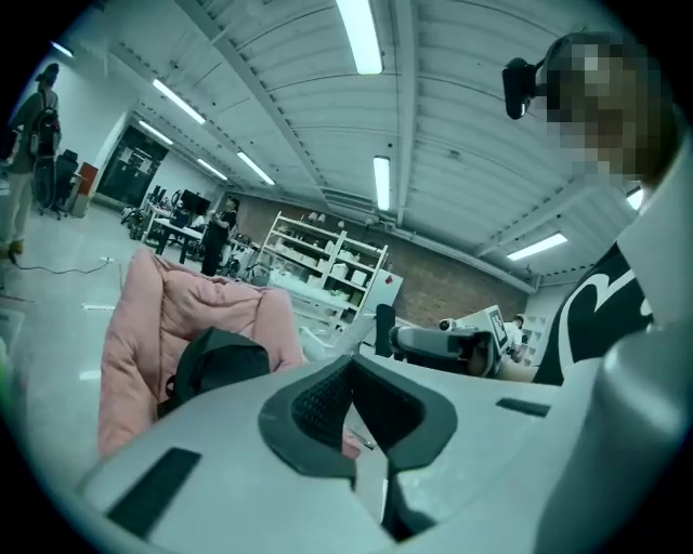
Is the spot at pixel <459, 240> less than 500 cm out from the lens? Yes
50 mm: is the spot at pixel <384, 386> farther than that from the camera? Yes
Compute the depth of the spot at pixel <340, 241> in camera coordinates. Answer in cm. I'd estimate 364.4 cm.
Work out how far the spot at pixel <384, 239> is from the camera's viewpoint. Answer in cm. Close to 392.7 cm.
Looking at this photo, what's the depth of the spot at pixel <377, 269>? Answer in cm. Somewhere near 332.8 cm.
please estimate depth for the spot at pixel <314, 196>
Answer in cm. Maybe 421.3 cm.
